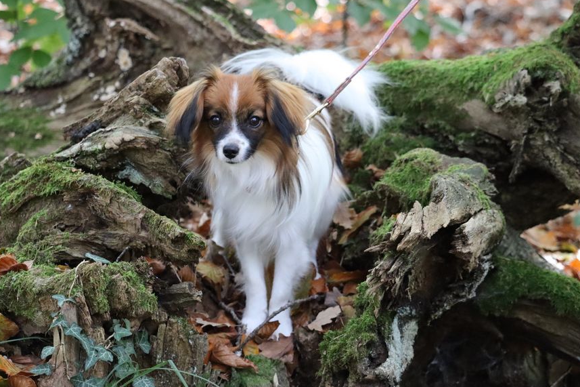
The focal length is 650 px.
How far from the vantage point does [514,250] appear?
3.80 meters

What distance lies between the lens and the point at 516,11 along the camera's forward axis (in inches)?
351

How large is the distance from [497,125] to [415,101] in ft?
1.95

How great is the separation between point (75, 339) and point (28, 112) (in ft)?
9.73

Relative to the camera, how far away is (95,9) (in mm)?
4946

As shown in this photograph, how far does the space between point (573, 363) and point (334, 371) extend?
4.38 ft

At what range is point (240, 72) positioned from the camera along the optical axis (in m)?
3.96

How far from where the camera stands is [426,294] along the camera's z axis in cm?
309

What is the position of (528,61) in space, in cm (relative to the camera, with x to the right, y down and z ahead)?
(137, -76, 372)

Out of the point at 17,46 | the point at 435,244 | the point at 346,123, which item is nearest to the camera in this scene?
the point at 435,244

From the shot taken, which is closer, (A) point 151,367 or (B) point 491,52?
(A) point 151,367

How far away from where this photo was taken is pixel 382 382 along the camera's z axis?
2.66 meters

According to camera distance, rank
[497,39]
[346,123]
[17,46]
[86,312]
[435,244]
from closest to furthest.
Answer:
[86,312] < [435,244] < [346,123] < [17,46] < [497,39]

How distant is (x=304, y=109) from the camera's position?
11.0 ft

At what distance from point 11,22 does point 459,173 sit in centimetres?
376

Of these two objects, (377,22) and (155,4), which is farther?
(377,22)

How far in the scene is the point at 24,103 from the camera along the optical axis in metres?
5.08

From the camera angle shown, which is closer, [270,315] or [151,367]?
[151,367]

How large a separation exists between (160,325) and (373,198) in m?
1.50

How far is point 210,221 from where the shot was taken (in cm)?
449

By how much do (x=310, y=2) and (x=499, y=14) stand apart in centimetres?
528

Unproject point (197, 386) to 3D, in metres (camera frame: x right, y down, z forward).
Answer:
(-0.39, 0.82, 2.75)

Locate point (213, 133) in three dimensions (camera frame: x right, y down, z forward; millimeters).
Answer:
(-380, -296, 3215)
